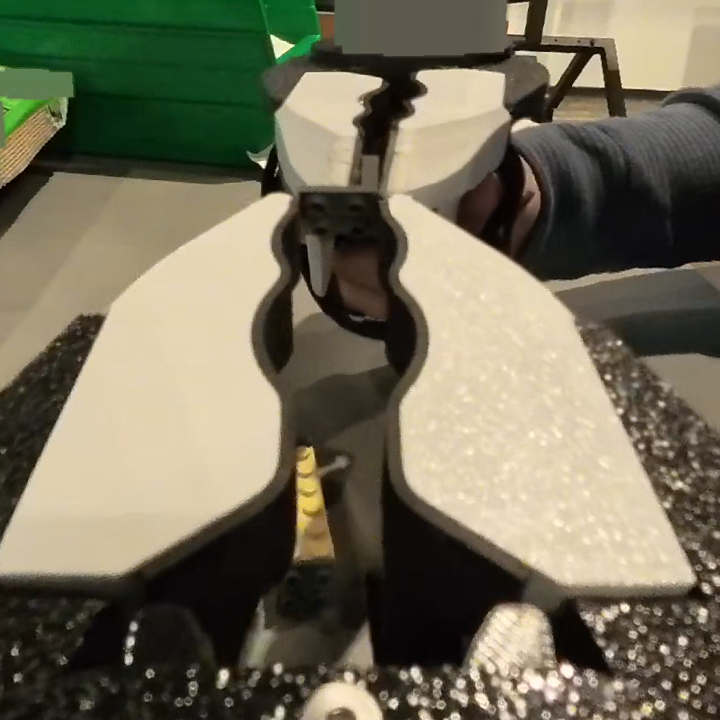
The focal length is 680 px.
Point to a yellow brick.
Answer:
[309,508]

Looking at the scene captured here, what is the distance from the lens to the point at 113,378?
0.09 metres

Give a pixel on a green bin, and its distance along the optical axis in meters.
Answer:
[118, 53], 0.462 meters

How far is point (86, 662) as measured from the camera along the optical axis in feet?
0.21

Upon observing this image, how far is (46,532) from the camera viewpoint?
0.227 ft

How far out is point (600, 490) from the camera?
0.08 m

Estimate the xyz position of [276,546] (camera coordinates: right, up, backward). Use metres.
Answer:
(-0.009, -0.019, -0.079)

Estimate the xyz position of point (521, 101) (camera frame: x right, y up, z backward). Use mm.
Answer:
(44, 72, -180)

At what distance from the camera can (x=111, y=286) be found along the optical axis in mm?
341

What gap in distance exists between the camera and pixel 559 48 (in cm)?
275.8

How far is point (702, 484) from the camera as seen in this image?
0.253ft

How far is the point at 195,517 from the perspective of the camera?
71mm
